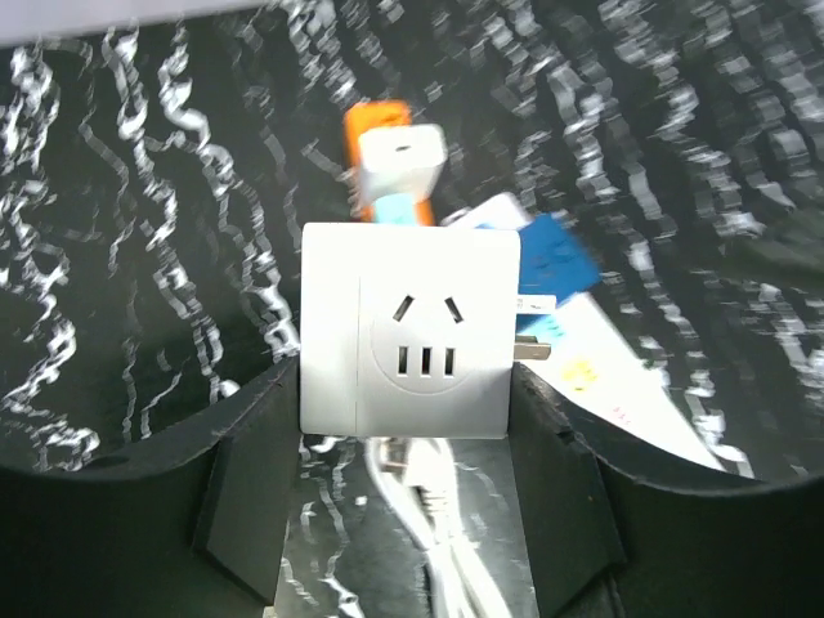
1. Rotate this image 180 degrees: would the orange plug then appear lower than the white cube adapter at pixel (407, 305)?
yes
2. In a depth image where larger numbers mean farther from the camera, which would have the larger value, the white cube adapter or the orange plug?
the orange plug
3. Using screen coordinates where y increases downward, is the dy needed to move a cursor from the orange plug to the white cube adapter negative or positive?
positive
